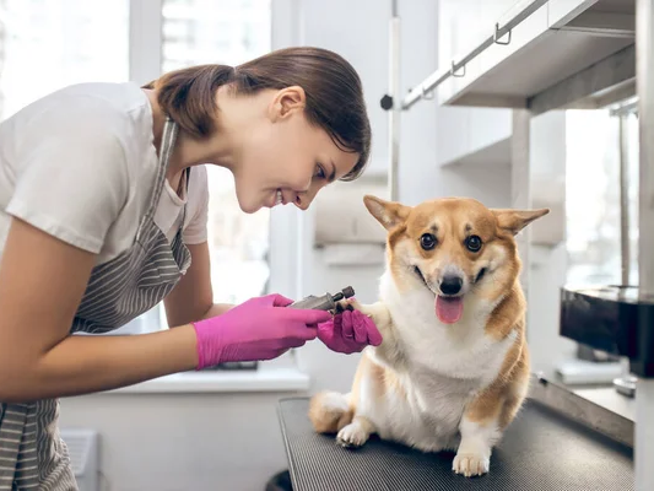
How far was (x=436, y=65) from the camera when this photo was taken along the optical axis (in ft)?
6.66

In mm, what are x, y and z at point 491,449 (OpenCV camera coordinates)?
(280, 348, 1057)

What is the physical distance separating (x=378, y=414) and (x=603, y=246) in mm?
650

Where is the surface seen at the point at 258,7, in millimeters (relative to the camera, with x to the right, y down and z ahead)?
(-234, -810, 2139)

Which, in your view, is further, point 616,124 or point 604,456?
point 616,124

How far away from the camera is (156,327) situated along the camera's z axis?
211 cm

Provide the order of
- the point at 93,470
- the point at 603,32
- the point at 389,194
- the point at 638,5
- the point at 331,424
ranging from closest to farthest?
1. the point at 638,5
2. the point at 603,32
3. the point at 331,424
4. the point at 389,194
5. the point at 93,470

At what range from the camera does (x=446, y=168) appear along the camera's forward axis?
1991 millimetres

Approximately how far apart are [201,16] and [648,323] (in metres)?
1.91

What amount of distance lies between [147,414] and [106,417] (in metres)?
0.13

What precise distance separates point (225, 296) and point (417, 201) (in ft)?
2.35

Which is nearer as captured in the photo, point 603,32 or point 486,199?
point 603,32

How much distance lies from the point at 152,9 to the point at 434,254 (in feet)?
5.02

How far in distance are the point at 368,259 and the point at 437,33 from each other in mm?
767

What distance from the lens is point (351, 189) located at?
192 cm

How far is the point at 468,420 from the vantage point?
1.01 meters

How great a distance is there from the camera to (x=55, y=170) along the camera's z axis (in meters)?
0.70

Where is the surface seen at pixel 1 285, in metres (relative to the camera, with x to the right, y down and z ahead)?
(-0.36, 0.04, 0.69)

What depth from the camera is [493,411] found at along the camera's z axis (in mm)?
1017

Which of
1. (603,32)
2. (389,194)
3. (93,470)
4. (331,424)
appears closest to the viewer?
(603,32)

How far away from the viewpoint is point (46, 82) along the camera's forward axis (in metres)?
2.07

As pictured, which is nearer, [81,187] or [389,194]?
[81,187]

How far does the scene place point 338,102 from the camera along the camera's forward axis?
89 centimetres
